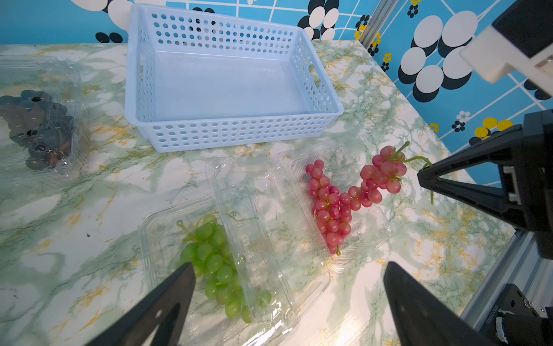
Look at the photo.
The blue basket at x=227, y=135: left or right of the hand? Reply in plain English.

The blue basket? left.

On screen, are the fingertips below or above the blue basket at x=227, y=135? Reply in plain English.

In the picture, the fingertips are below the blue basket at x=227, y=135.

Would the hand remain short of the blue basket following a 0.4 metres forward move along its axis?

No

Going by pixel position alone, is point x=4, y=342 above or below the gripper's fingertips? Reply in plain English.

Point x=4, y=342 appears below the gripper's fingertips in the image.

